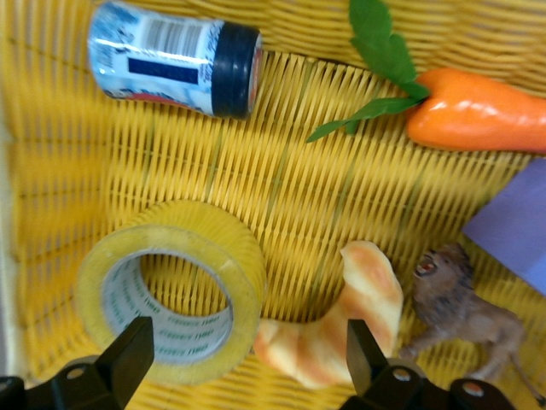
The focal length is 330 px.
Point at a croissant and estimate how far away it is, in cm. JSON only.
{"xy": [305, 350], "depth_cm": 22.2}
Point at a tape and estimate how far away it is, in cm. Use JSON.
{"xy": [198, 348], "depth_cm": 21.7}
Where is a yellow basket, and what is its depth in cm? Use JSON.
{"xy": [94, 158], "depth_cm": 21.8}
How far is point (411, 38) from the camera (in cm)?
16.1
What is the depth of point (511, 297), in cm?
22.8
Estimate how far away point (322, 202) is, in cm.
22.0
